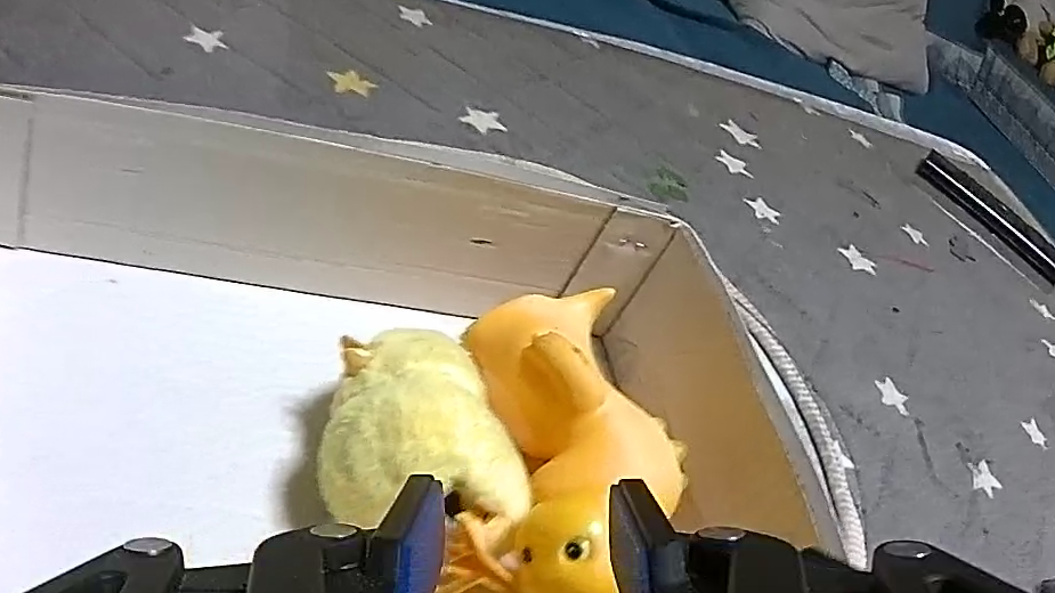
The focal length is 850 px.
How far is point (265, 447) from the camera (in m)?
0.256
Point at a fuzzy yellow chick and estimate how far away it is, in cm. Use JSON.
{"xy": [410, 408], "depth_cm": 22.3}
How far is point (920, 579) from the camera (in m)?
0.084
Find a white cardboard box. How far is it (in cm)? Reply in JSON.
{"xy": [55, 332], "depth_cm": 25.2}
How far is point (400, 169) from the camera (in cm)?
28.4
